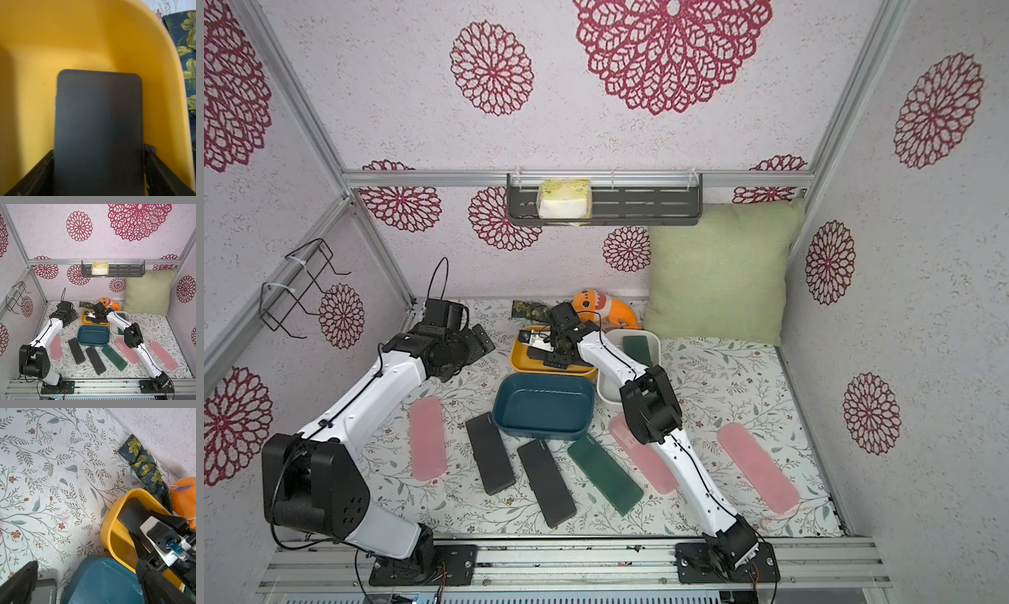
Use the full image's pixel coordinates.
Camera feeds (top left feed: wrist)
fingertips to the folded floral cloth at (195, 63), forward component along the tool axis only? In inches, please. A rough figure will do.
The folded floral cloth at (195, 63): 3 in.
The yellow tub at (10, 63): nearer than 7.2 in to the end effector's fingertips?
Yes
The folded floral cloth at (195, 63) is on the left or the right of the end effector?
Right.
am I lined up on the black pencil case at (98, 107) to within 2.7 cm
No
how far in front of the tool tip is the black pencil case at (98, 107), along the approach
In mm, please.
6 mm forward.
